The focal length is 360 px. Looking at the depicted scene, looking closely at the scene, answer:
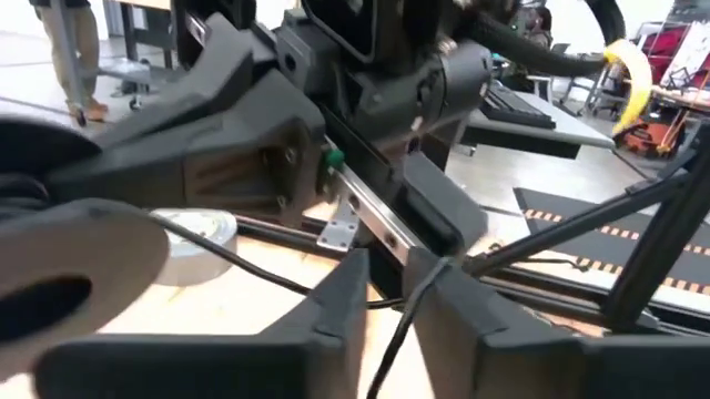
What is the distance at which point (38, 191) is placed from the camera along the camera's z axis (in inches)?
3.75

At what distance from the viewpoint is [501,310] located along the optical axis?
0.07 meters

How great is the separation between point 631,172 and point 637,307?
161.12 inches

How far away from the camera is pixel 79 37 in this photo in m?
2.58

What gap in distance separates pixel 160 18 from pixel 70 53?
2.352ft

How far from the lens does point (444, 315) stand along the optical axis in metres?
0.08

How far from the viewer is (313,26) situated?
14.0 cm

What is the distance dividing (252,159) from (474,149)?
3.68 metres

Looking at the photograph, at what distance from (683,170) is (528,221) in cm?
214.0

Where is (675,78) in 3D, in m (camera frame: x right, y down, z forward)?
(3.650, -1.435, 4.090)

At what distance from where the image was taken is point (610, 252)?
2.19 metres

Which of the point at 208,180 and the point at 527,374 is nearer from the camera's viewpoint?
the point at 527,374

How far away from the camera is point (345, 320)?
62mm

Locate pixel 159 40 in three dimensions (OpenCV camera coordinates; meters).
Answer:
(-1.664, -1.362, 2.982)

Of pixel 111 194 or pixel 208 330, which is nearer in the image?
pixel 111 194

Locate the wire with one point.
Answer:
[405,318]

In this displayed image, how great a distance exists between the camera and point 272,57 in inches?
5.47

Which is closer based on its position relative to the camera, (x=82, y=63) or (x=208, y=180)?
(x=208, y=180)
